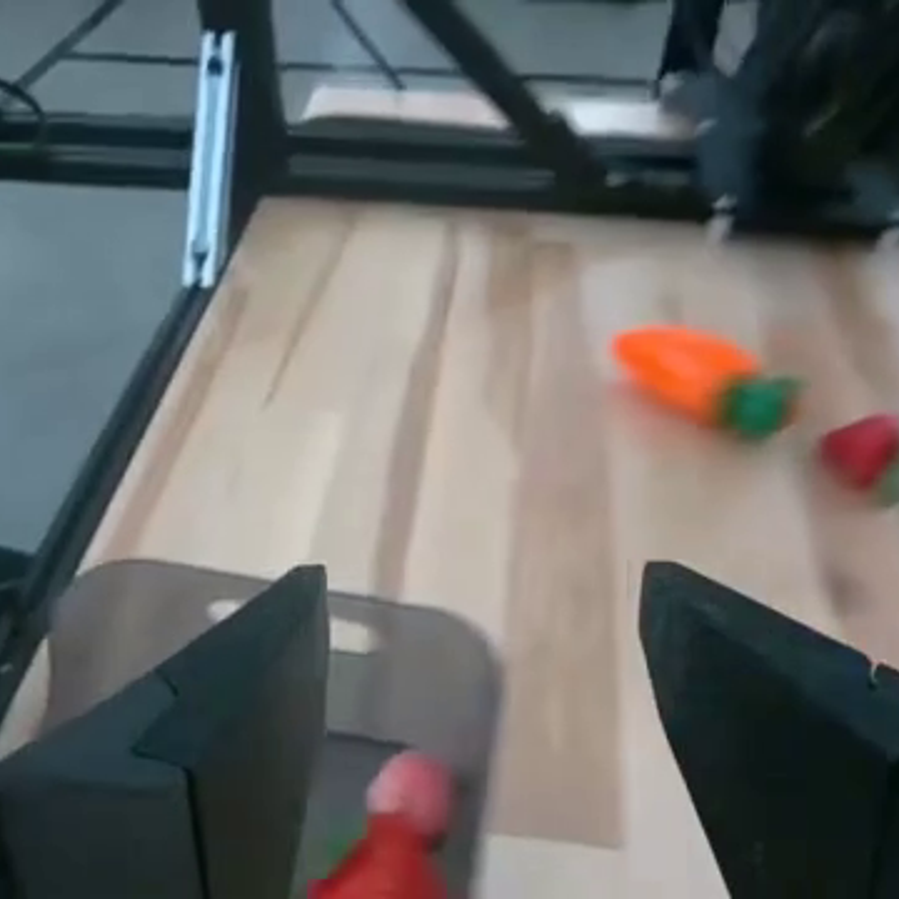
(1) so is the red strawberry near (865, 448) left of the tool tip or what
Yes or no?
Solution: No.
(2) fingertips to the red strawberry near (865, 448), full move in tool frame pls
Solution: Right: 0.197 m, down: 0.072 m, forward: 0.251 m.
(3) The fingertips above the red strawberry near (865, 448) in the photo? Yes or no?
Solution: No.
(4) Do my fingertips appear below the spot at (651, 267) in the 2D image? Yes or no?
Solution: Yes.
